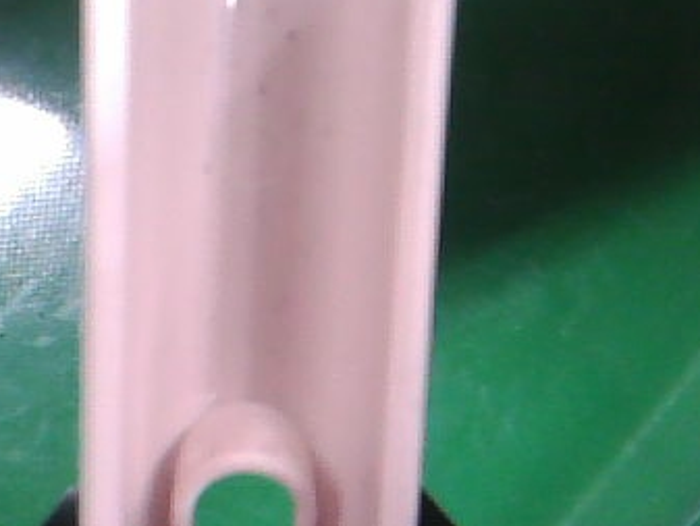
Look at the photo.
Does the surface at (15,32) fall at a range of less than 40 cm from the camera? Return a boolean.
true
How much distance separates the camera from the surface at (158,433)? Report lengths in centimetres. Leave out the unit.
10.6
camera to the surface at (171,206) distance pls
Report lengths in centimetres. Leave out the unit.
10.7
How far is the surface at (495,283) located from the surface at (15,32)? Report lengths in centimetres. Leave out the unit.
9.0
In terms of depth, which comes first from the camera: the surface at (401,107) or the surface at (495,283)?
surface at (401,107)
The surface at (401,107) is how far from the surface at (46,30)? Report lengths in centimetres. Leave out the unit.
7.8
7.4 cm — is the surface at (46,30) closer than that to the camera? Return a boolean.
false
